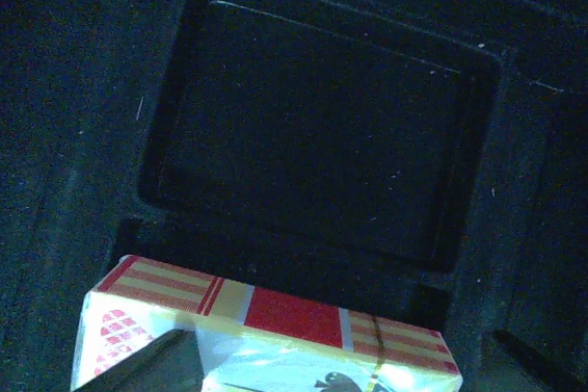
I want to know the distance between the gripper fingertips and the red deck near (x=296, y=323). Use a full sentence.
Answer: From the fingertips, the distance to the red deck near (x=296, y=323) comes to 0.012 meters.
